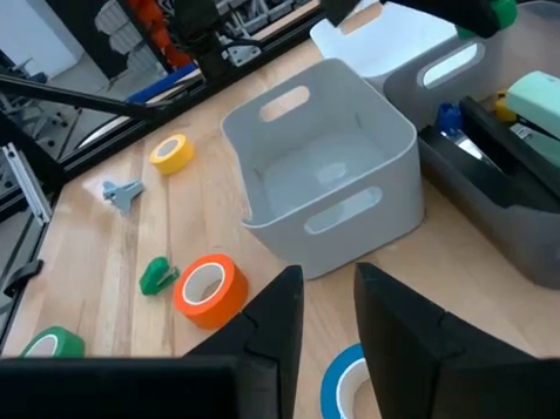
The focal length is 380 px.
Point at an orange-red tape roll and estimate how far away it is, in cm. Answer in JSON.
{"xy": [209, 311], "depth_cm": 31.1}
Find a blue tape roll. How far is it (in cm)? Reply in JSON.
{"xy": [348, 373], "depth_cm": 22.8}
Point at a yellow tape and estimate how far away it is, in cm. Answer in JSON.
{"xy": [173, 154], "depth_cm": 52.9}
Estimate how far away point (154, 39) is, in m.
2.453
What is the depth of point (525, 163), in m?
0.251
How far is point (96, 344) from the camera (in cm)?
37.4
